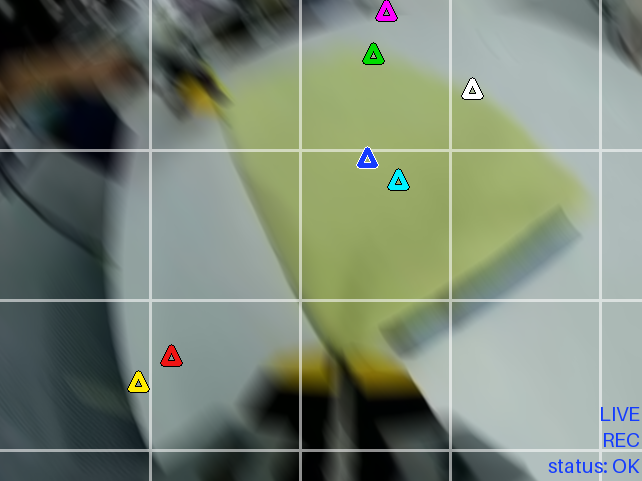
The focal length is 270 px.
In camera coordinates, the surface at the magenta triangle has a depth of 20 in.
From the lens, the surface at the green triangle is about 12 in away.
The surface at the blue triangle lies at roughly 7 in from the camera.
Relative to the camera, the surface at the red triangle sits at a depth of 6 in.
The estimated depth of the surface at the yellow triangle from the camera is 6 in.
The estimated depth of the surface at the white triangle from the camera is 9 in.
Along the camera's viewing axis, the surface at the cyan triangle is 7 in out.
